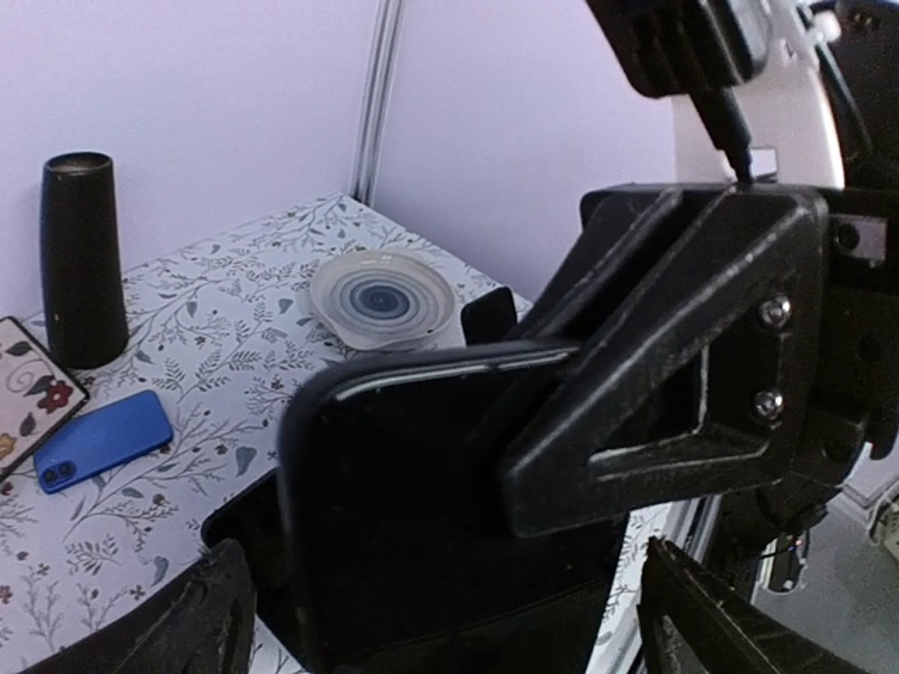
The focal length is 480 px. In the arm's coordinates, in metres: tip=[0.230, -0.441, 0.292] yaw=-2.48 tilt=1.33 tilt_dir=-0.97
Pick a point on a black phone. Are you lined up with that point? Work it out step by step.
Black phone: pixel (416, 582)
Spot straight below the gripper: (446, 572)
Offset right in the picture ≈ -0.010 m
Offset up in the picture ≈ -0.013 m
Picture right, in the arm's axes = (cos(yaw), sin(yaw)) = (cos(-2.48), sin(-2.48)) = (-0.789, -0.614)
Picture up, in the arm's axes = (-sin(yaw), cos(yaw)) = (0.614, -0.789)
Move = offset right × picture right + offset up × picture up = -0.010 × (-0.789, -0.614) + (-0.013) × (0.614, -0.789) = (0.000, 0.016) m
Goal = tip + move = (0.230, -0.441) + (0.000, 0.016) = (0.230, -0.425) m
Distance to move = √(0.000² + 0.016²) = 0.016 m
Lined up (within 0.02 m)? 0.016 < 0.02, so yes
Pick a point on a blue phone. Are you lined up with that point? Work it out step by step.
Blue phone: pixel (127, 428)
Spot straight below the gripper: (446, 572)
Offset right in the picture ≈ -0.249 m
Offset up in the picture ≈ 0.196 m
Picture right, in the arm's axes = (cos(yaw), sin(yaw)) = (cos(-2.48), sin(-2.48)) = (-0.789, -0.614)
Picture up, in the arm's axes = (-sin(yaw), cos(yaw)) = (0.614, -0.789)
Move = offset right × picture right + offset up × picture up = -0.249 × (-0.789, -0.614) + 0.196 × (0.614, -0.789) = (0.317, -0.002) m
Goal = tip + move = (0.230, -0.441) + (0.317, -0.002) = (0.547, -0.443) m
Distance to move = √(0.317² + (-0.002)²) = 0.317 m
Lined up (within 0.02 m)? 0.317 ≥ 0.02, so no
